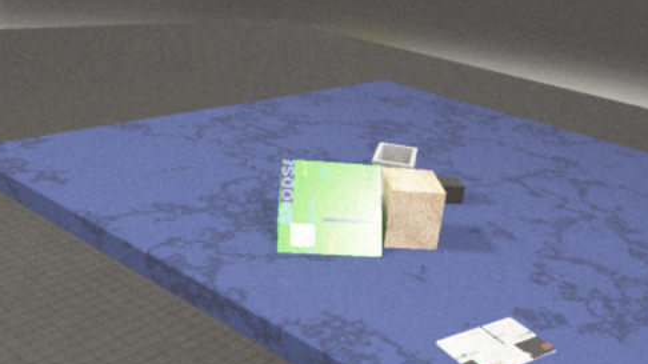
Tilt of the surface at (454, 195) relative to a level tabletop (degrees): 90
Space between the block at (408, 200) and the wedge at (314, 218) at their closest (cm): 0.6
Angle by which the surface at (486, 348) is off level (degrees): 0
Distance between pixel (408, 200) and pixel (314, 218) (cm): 9.5
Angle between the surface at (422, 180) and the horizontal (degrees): 0
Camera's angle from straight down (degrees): 69
